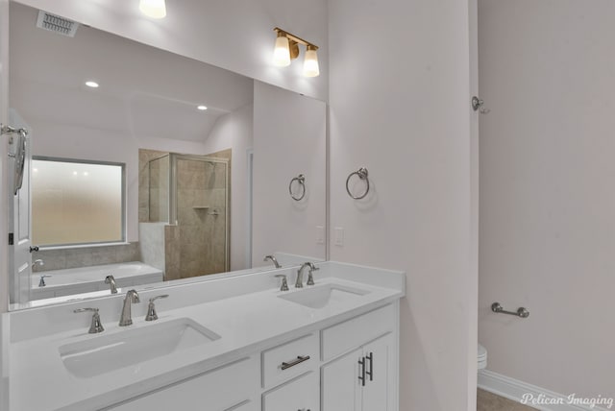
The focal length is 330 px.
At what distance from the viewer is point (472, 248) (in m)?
1.58

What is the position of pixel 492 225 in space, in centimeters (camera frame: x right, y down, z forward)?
(132, 14, 233)

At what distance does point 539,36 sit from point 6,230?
9.66 ft

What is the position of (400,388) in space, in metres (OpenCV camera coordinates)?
(0.51, 1.01, 1.81)

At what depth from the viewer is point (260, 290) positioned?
5.87 feet

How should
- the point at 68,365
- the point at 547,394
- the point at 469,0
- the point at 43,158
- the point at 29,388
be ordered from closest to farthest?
the point at 29,388 < the point at 68,365 < the point at 43,158 < the point at 469,0 < the point at 547,394

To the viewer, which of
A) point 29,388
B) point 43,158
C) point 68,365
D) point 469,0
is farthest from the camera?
point 469,0

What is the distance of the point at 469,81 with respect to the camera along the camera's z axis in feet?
5.15

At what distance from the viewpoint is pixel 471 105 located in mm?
1586

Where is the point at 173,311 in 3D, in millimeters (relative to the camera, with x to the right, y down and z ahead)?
(-581, 461, 1422)

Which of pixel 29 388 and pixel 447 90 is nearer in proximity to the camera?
pixel 29 388

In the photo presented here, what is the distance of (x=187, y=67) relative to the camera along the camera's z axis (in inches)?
61.6

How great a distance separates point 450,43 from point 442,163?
0.60 metres

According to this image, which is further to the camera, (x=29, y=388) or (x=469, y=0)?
(x=469, y=0)

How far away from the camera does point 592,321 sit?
6.35 ft

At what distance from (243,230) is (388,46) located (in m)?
1.33

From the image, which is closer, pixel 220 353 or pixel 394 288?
pixel 220 353

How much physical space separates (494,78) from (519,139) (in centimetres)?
48

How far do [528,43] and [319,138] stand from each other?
5.03 feet

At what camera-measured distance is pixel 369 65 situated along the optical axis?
195cm

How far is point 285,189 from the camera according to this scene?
2.03 m

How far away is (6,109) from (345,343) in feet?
5.02

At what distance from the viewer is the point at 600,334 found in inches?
75.2
